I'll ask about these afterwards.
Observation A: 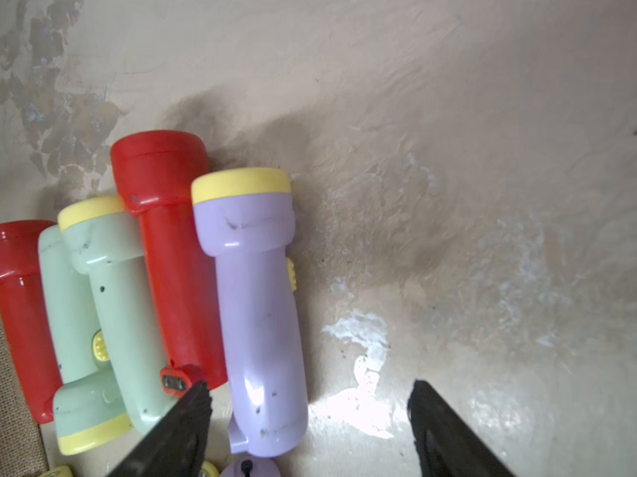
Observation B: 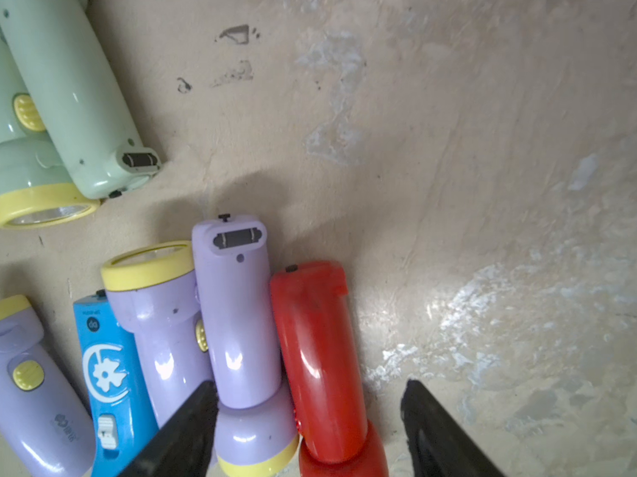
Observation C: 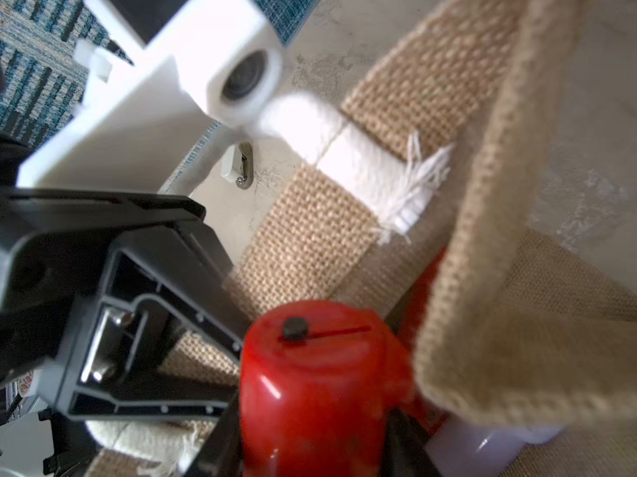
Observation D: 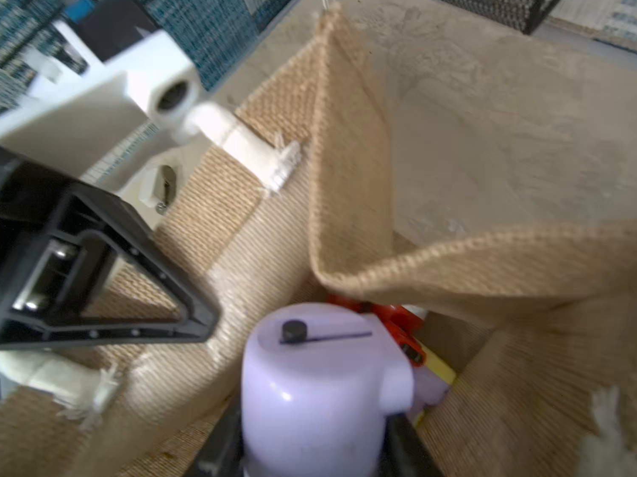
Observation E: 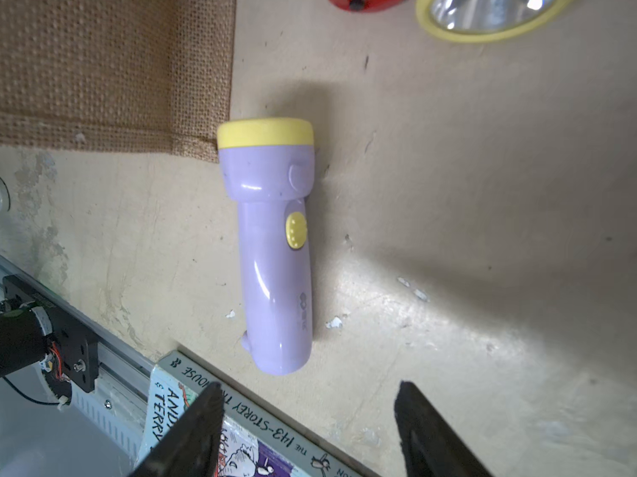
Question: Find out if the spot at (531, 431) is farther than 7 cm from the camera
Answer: yes

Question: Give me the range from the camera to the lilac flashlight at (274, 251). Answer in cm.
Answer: The depth is 13 cm.

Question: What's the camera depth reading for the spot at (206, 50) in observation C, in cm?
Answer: Looks like 8 cm.

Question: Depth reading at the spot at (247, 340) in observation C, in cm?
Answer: I'd say 7 cm.

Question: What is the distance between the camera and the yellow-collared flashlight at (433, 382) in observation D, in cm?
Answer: That's 20 cm.

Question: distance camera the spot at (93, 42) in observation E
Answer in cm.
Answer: It's about 11 cm away.

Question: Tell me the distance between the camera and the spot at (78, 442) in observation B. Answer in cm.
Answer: Roughly 19 cm.

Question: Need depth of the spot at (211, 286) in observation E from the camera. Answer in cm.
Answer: Looks like 21 cm.

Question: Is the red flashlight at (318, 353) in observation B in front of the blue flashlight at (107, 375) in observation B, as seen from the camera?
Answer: yes

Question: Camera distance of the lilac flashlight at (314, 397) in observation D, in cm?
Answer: It's roughly 6 cm from the lens.

